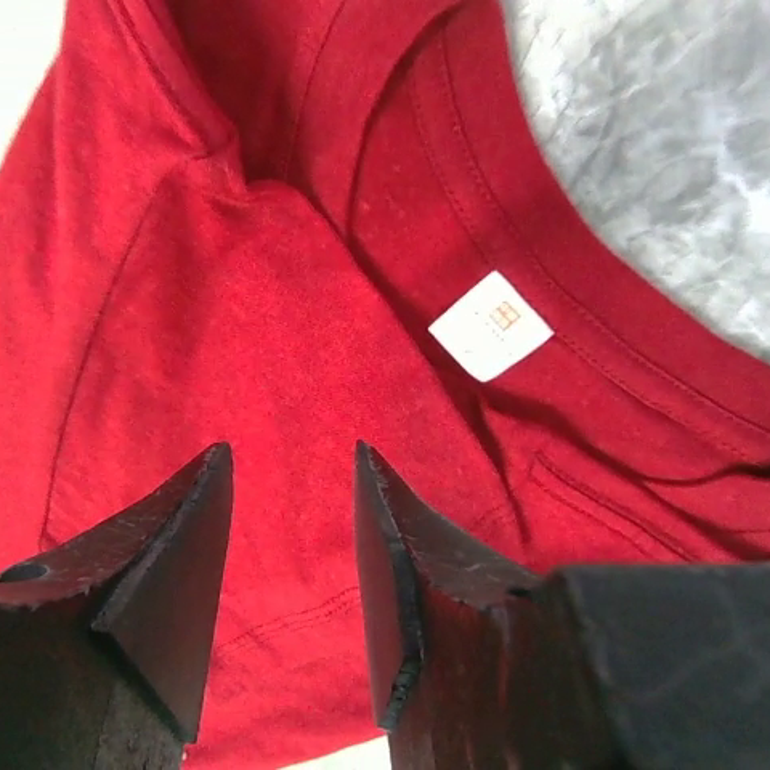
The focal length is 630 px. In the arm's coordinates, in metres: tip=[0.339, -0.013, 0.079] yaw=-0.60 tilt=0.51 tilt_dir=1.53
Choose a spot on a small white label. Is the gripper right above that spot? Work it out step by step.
Small white label: at (490, 329)
Where the gripper would land: (353, 360)
Gap right in the picture ~ 0.041 m
Gap up in the picture ~ 0.013 m
Picture right, in the arm's axes = (cos(yaw), sin(yaw)) = (cos(-0.60), sin(-0.60)) = (0.825, -0.565)
Picture up, in the arm's axes = (-sin(yaw), cos(yaw)) = (0.565, 0.825)
Move = gap right * picture right + gap up * picture up = 0.041 * (0.825, -0.565) + 0.013 * (0.565, 0.825) = (0.041, -0.012) m
New position = tip + move = (0.339, -0.013) + (0.041, -0.012) = (0.380, -0.025) m
Distance to move = sqrt(0.041**2 + (-0.012)**2) = 0.043 m
Lined up (within 0.02 m)? 0.043 >= 0.02, so no
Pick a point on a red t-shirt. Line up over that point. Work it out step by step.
Red t-shirt: at (247, 193)
Where the gripper would land: (353, 360)
Gap right in the picture ~ -0.031 m
Gap up in the picture ~ 0.051 m
Picture right, in the arm's axes = (cos(yaw), sin(yaw)) = (cos(-0.60), sin(-0.60)) = (0.825, -0.565)
Picture up, in the arm's axes = (-sin(yaw), cos(yaw)) = (0.565, 0.825)
Move = gap right * picture right + gap up * picture up = -0.031 * (0.825, -0.565) + 0.051 * (0.565, 0.825) = (0.003, 0.060) m
New position = tip + move = (0.339, -0.013) + (0.003, 0.060) = (0.342, 0.047) m
Distance to move = sqrt(0.003**2 + 0.060**2) = 0.060 m
Lined up before the move (within 0.02 m)? 0.060 >= 0.02, so no
